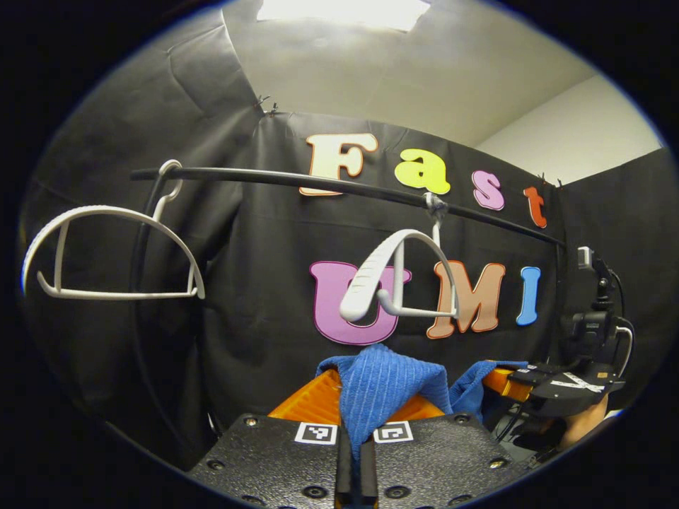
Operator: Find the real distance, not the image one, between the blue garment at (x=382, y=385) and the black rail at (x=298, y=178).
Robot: 23cm
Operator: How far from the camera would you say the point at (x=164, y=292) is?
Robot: 41cm
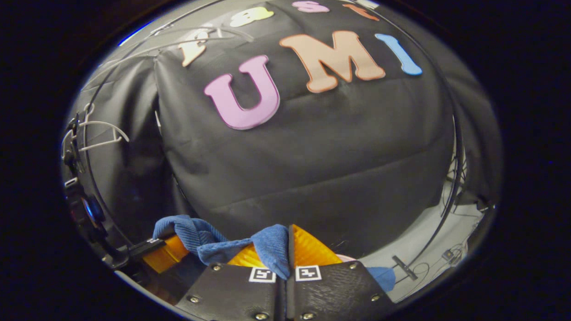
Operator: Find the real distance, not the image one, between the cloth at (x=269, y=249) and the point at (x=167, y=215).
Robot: 71cm
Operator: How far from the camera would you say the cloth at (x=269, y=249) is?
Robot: 9cm
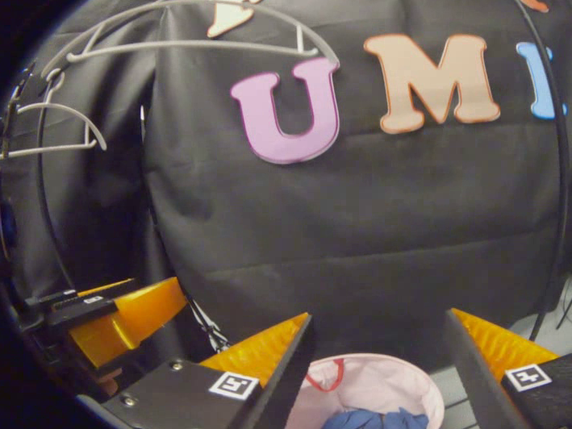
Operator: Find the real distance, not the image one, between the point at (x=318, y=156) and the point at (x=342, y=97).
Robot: 19cm
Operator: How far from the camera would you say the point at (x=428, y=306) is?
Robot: 69cm
